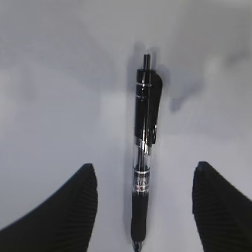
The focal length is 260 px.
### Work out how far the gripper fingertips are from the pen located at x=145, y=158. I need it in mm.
47

